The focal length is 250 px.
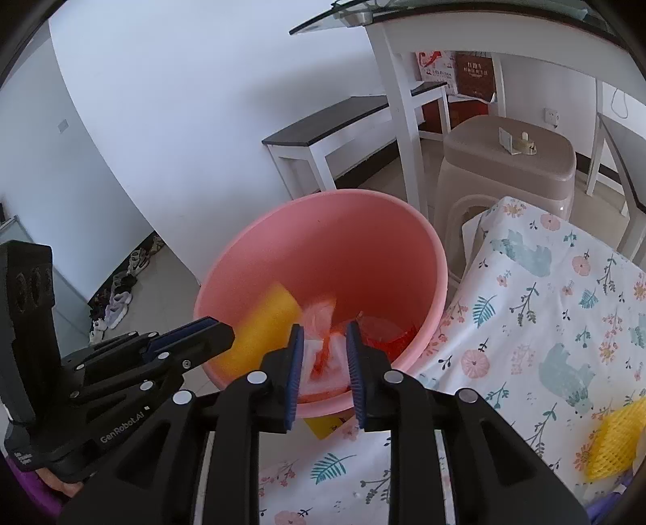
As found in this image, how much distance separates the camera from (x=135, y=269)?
1.558 m

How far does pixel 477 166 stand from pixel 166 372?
1.535 ft

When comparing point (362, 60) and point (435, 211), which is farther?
point (362, 60)

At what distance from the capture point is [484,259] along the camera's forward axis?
18.0 cm

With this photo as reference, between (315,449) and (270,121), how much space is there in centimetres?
97.8

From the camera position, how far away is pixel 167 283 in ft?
4.216

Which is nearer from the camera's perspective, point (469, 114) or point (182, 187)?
point (182, 187)

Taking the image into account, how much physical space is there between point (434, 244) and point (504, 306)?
0.252 ft

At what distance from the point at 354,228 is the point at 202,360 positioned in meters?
0.199

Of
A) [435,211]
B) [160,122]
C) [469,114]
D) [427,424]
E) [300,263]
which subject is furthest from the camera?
[469,114]

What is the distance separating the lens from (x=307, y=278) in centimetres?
32.2

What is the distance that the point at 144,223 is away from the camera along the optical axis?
5.309ft

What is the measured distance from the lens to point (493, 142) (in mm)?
326

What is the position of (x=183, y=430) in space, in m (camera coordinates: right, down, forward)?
(-0.039, 0.046, 0.051)

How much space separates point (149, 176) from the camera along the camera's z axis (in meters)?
0.636

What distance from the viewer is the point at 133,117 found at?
19.92 inches

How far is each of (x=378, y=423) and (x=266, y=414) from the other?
35 millimetres

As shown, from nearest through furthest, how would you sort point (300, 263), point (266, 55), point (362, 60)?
point (300, 263) → point (266, 55) → point (362, 60)

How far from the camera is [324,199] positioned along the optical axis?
0.262 metres

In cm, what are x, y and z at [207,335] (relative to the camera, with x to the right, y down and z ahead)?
(-6.6, 4.0, 13.0)

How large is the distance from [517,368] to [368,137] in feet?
4.194

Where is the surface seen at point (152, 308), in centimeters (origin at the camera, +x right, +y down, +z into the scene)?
(-98.3, 24.1, 119.0)

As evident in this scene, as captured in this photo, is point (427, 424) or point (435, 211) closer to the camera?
point (427, 424)
